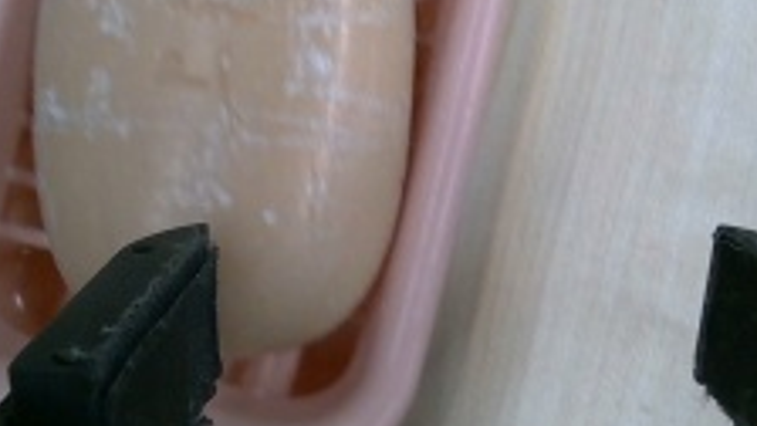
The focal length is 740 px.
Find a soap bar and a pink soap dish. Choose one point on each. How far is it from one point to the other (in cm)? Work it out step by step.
Soap bar: pixel (224, 82), depth ≈ 10.3 cm
Pink soap dish: pixel (309, 407), depth ≈ 11.6 cm
Offset in the image plane ≈ 5.0 cm
Depth offset = 11.6 - 10.3 = 1.3 cm
Straight-line distance = √(offset in the image plane² + depth offset²) = √(5.0² + 1.3²) = 5.2 cm
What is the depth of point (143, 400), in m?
0.071
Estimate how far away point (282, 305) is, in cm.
10.7
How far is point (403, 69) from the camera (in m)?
0.112
